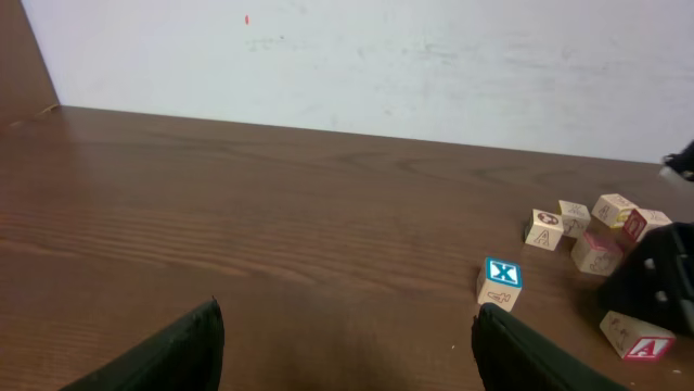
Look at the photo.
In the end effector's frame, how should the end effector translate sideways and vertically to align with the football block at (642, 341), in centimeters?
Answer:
right 22.2 cm; down 14.1 cm
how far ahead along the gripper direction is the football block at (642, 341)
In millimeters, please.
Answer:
118 mm
